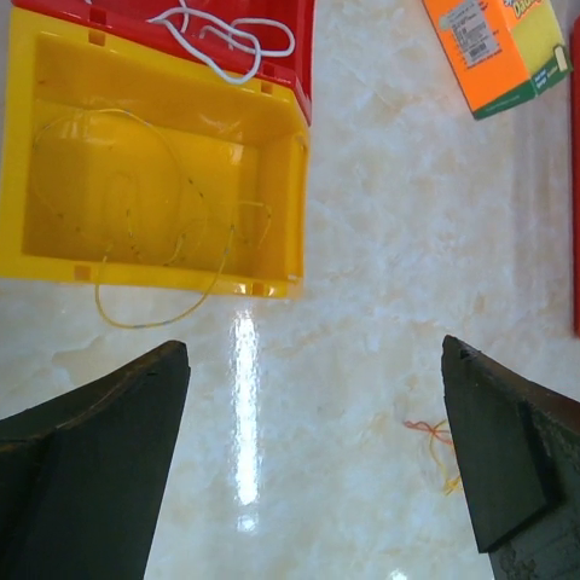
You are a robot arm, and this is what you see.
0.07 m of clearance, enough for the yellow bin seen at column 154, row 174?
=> Nope.
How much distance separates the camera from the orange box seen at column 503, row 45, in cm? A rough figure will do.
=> 40 cm.
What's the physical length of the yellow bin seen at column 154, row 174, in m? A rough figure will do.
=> 0.17 m.
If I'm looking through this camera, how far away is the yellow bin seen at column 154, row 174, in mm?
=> 306 mm.
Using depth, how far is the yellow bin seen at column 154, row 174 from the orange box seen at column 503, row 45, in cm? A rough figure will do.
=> 31 cm.
